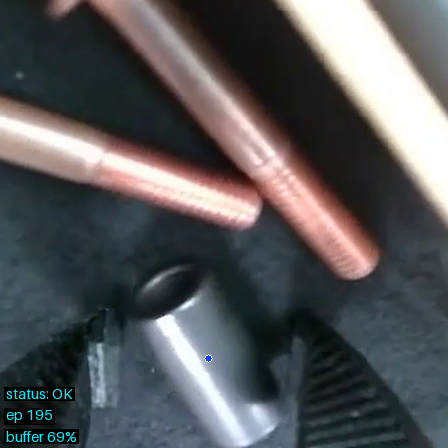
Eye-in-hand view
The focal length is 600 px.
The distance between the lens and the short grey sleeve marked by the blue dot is 12 cm.
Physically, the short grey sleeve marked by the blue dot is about 4 cm in length.
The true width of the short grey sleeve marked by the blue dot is 2 cm.
